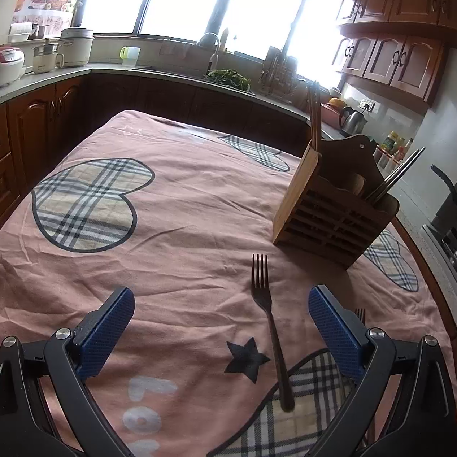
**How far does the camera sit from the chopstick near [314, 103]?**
238 millimeters

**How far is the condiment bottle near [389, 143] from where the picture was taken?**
1048 millimeters

